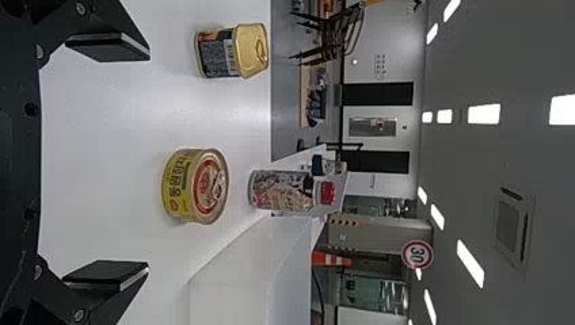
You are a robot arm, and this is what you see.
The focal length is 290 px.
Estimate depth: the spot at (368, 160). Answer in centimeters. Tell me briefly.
From the viewpoint of this photo, the spot at (368, 160) is 1031.7 cm away.

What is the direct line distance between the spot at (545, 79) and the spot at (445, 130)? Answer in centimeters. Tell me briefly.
The straight-line distance between the spot at (545, 79) and the spot at (445, 130) is 392.5 cm.

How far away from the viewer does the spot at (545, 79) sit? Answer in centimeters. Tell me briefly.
The spot at (545, 79) has a depth from the camera of 308.8 cm.

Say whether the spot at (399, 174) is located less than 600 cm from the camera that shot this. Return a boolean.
false

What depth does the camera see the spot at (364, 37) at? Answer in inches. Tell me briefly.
From where the picture was taken, the spot at (364, 37) is about 388.2 in away.

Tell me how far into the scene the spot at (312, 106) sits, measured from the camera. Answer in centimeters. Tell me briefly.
The depth of the spot at (312, 106) is 507.6 cm.

